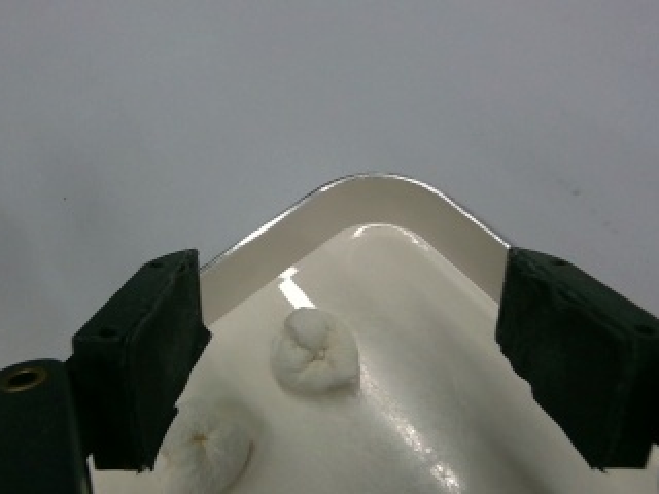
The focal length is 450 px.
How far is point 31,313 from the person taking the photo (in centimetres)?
15.2

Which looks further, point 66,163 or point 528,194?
point 66,163

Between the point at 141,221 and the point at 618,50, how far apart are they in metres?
0.209

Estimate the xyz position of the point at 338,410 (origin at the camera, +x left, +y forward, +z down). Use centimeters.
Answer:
(-0.2, 12.4, 4.5)

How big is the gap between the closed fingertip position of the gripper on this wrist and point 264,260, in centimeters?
3.9

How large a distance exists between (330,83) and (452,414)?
0.146 meters

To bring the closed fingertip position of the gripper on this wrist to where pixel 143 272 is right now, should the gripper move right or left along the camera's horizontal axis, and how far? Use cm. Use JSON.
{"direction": "left", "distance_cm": 3.9}

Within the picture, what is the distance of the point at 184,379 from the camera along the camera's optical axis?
8.4cm

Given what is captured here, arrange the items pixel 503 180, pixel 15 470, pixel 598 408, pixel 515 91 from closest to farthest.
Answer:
1. pixel 15 470
2. pixel 598 408
3. pixel 503 180
4. pixel 515 91

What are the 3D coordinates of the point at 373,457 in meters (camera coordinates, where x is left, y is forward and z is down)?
(-0.011, 0.117, 0.055)

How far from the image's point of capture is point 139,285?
0.078m

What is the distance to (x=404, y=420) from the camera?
0.397 ft

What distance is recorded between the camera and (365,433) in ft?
0.394

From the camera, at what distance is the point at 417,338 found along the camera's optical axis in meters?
0.133

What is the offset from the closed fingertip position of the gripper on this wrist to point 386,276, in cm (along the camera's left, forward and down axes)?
(-1.4, 3.1, 0.3)

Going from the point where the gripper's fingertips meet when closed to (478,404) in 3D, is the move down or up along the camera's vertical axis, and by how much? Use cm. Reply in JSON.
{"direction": "down", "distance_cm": 3.6}

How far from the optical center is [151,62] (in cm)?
22.3

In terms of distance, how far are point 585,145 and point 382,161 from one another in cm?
7.4

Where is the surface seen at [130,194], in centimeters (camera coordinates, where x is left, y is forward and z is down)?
(8.0, 17.8, -2.1)

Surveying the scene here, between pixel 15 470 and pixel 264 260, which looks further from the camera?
pixel 264 260

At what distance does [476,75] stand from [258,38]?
0.108m

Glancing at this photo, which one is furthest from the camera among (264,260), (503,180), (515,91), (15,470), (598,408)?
(515,91)

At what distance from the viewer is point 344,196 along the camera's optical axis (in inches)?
5.79

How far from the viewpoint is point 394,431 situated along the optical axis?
0.120m

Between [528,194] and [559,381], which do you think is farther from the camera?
[528,194]

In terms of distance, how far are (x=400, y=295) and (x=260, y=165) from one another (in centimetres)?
7.9

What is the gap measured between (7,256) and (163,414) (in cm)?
13.6
